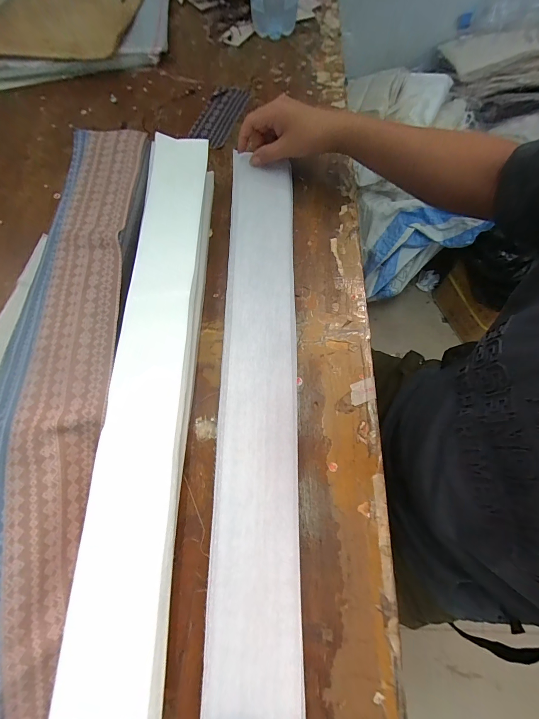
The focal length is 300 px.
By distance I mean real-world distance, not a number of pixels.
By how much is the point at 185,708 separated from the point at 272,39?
982 mm

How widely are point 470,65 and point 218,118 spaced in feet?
3.638

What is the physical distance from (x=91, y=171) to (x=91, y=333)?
0.769 feet

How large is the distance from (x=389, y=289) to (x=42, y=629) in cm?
113.1

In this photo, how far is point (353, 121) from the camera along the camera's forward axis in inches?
14.46

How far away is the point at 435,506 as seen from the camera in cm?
32.5

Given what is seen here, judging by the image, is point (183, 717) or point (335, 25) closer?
point (183, 717)

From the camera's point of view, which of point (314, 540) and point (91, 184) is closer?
point (314, 540)

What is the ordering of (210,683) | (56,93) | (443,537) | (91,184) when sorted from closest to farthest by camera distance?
(210,683)
(443,537)
(91,184)
(56,93)

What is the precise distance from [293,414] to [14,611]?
11.01 inches

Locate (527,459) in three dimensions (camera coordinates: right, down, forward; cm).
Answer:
(20.0, 7.7, 23.5)

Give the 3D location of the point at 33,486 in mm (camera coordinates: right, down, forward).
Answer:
(-206, 111, 265)

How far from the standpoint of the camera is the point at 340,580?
0.940 feet

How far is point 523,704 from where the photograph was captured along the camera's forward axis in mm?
767

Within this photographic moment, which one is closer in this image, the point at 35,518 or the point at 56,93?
the point at 35,518

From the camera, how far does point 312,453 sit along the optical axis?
32.7cm

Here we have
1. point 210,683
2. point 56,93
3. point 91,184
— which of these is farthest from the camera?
point 56,93

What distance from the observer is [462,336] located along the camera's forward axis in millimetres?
1116

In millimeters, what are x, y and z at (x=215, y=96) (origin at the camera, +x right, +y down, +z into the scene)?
(-93, -455, 525)

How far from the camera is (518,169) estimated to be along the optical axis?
12.01 inches

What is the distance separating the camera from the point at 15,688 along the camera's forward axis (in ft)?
0.761

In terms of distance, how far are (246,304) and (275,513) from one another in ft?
0.753

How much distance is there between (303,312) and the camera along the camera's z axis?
0.385m
